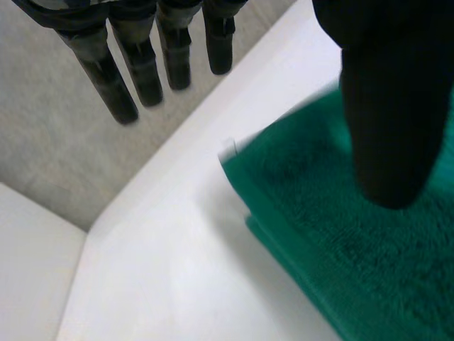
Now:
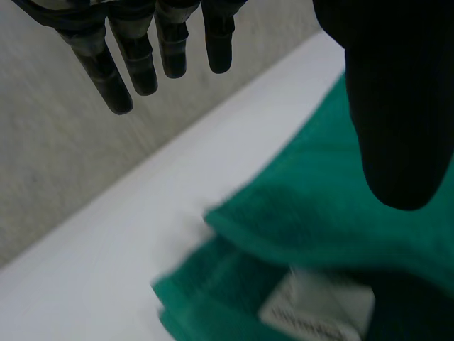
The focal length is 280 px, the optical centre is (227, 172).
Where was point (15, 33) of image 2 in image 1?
out of view
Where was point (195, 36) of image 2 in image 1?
out of view
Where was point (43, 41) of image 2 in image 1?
out of view
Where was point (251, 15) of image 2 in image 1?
out of view
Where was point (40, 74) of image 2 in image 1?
out of view
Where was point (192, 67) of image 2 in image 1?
out of view
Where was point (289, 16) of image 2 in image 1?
out of view
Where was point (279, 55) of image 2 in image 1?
out of view
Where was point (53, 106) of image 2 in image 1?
out of view
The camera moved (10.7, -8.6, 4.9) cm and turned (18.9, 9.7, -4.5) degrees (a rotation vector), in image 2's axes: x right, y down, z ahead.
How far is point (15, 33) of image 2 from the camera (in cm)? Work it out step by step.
In image 1: out of view, so can't triangulate
Estimated depth ≈ 48.7 cm
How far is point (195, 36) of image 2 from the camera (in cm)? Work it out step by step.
In image 1: out of view, so can't triangulate
Estimated depth ≈ 65.6 cm
